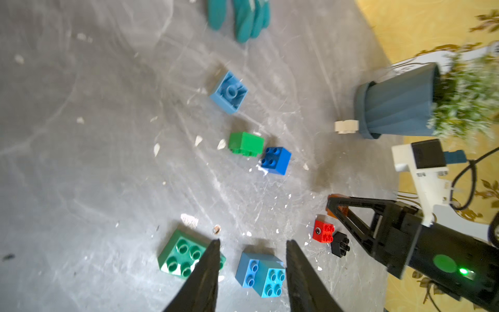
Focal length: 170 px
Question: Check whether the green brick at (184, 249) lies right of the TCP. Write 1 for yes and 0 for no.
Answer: 0

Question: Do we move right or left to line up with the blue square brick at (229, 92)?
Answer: Left

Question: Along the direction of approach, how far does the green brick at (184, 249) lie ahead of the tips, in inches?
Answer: Approximately 2.0 in

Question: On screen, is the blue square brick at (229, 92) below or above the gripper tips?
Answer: Above

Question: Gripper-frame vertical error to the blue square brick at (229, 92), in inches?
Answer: 2.1 in up

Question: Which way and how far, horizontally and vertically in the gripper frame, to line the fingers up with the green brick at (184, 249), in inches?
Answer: 2.6 in left, then 2.8 in down

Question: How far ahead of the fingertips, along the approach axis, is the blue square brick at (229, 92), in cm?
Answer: Approximately 15.2 cm

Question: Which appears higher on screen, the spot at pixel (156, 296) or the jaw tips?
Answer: The jaw tips

